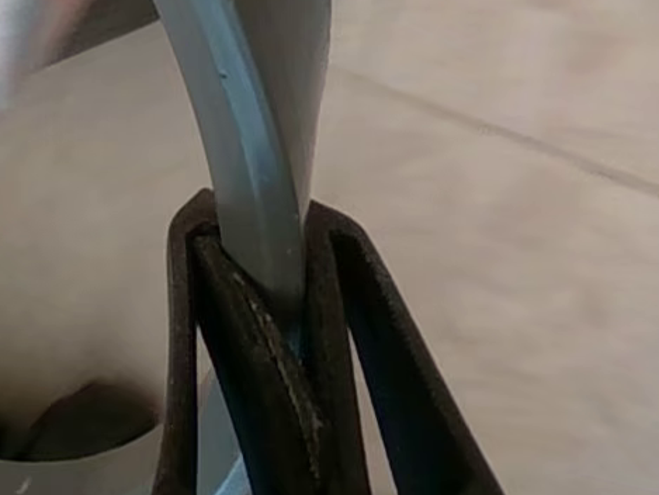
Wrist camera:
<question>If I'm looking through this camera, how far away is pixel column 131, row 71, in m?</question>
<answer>About 0.623 m</answer>
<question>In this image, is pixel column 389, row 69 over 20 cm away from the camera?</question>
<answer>Yes</answer>
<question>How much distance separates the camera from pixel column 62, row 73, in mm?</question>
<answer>About 642 mm</answer>
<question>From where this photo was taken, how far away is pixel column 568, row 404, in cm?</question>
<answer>About 61.7 cm</answer>
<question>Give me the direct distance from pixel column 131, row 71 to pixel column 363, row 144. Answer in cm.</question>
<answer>About 17.1 cm</answer>
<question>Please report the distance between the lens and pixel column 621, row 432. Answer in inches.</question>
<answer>About 24.1 in</answer>
